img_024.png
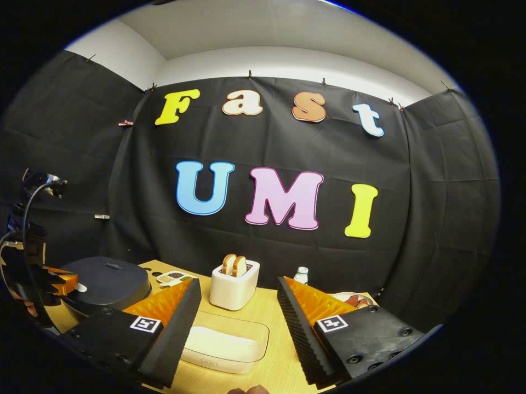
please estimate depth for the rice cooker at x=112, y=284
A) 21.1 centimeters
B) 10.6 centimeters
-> A
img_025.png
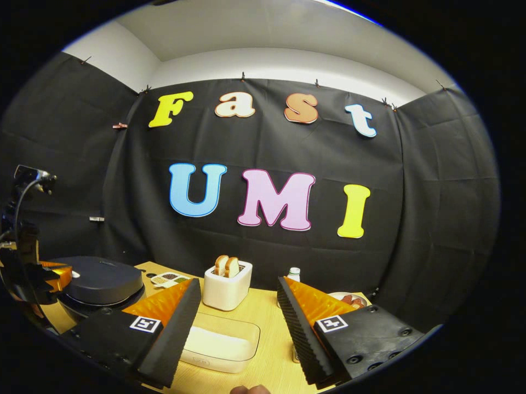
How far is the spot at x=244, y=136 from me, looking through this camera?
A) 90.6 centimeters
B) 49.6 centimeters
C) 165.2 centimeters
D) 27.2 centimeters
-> A
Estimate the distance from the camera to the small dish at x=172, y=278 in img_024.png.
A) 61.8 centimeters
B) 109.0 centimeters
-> A
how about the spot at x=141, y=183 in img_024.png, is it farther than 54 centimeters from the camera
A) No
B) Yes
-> B
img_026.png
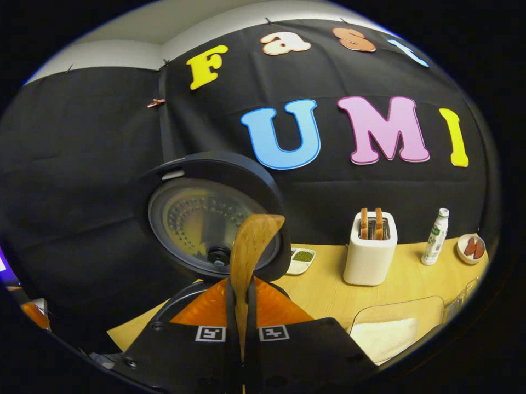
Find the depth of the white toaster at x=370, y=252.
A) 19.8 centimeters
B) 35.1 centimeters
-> B
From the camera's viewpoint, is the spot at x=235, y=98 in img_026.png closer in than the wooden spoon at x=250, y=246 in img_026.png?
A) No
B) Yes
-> A
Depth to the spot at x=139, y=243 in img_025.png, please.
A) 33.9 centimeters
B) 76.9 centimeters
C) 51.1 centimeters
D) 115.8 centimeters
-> B
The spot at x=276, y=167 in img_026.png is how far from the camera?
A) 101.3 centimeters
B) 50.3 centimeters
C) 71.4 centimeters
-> C
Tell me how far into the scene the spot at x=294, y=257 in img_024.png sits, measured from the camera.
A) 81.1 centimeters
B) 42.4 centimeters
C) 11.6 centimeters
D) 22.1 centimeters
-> A
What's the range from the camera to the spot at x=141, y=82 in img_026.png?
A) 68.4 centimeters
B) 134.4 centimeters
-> A
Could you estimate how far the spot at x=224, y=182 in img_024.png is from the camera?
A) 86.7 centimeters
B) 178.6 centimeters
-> A
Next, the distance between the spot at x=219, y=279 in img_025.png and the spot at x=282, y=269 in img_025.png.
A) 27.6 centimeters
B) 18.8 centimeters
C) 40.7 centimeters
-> C
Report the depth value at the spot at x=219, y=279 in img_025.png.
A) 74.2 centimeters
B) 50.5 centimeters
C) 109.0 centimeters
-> B
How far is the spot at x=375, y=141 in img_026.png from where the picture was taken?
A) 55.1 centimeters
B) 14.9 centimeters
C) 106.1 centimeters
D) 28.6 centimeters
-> A
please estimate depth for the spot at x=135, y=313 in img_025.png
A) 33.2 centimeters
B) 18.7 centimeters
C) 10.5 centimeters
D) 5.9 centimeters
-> D
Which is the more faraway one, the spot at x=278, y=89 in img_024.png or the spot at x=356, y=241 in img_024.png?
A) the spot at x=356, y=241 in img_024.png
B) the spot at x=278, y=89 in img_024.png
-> B
